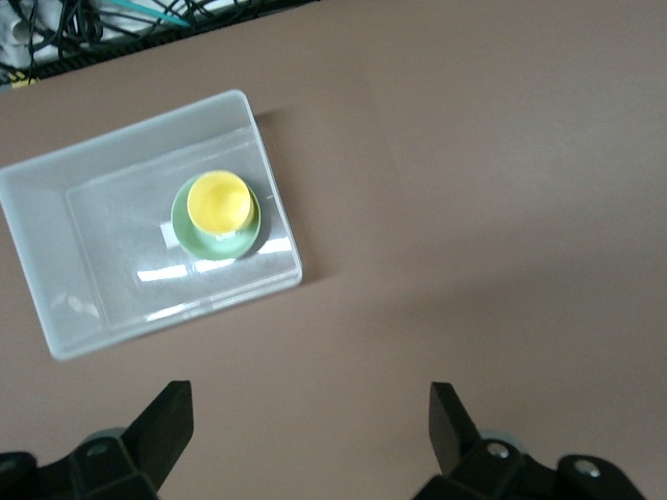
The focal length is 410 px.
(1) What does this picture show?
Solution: It shows a robot gripper's view of a brown surface with a plastic bin holding a yellow cup in a green bowl.
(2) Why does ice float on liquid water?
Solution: Ice floats because it is less dense than liquid water.
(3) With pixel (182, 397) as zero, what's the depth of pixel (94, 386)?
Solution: ~44.4 cm
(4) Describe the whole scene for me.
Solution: A pale, see-through plastic bin sits on a plain brown surface, with a yellow cup resting in a light green bowl inside it. Two black gripper fingers reach in from the bottom edge, and a tangle of cables shows in the top left corner.
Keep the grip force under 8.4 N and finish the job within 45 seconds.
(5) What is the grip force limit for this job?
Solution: The grip force must stay under 8.4 N.
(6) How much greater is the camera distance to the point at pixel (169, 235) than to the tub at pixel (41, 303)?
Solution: ~8.5 cm
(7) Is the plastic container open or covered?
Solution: The plastic container is open at the top.
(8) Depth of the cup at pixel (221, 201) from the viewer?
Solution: ~51.1 cm
